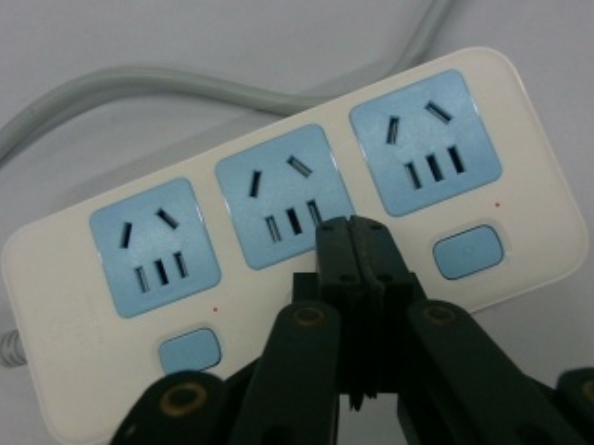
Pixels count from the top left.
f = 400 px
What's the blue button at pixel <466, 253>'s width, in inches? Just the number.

0.4

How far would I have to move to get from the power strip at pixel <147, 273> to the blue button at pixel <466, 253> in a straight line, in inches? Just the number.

3.6

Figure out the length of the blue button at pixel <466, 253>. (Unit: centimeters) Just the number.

1.8

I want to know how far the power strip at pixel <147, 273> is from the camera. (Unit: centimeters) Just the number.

11.8

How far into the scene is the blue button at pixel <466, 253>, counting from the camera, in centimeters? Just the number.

11.0

